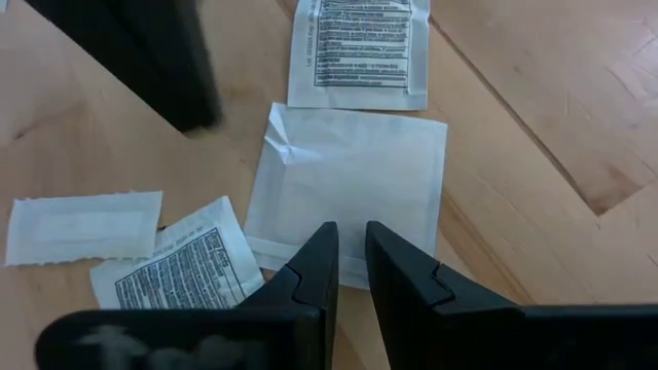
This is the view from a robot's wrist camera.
From the viewpoint of this photo, the narrow white strip located at (83,226) is 12.2 cm away.
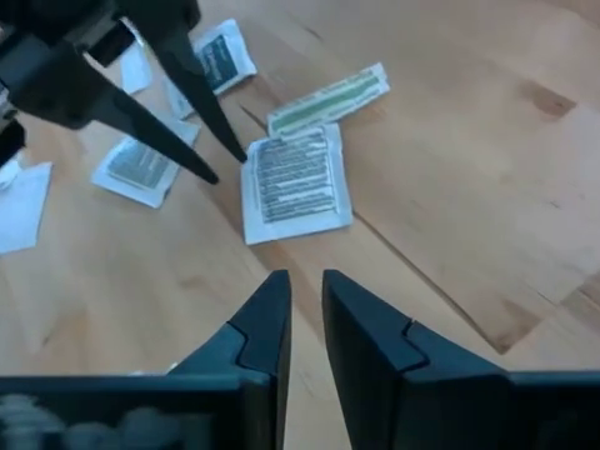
From the viewpoint of this photo, the narrow green-striped strip located at (329,101) is 19.7 cm away.
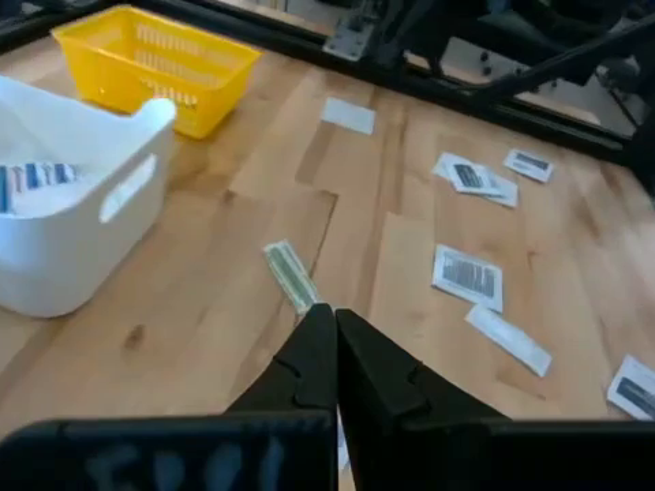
From the viewpoint of this photo, the surface at (182,405) is 21.8 cm away.
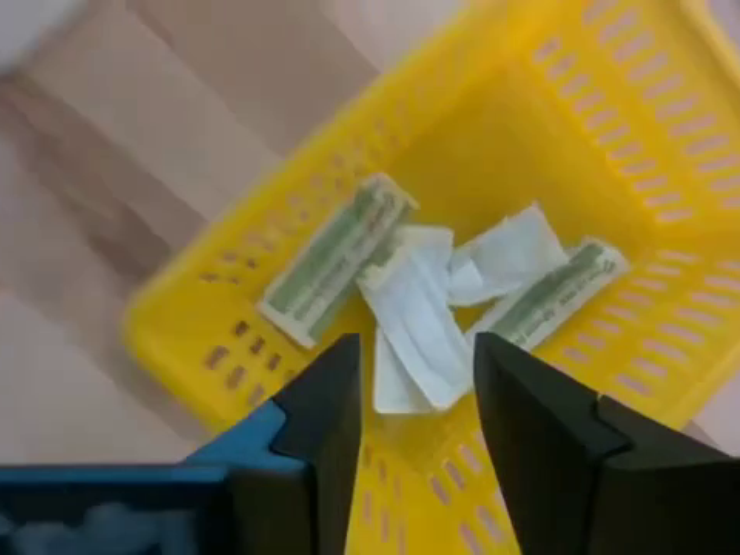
From the viewpoint of this photo, the surface at (659,170) is 15.8 cm away.
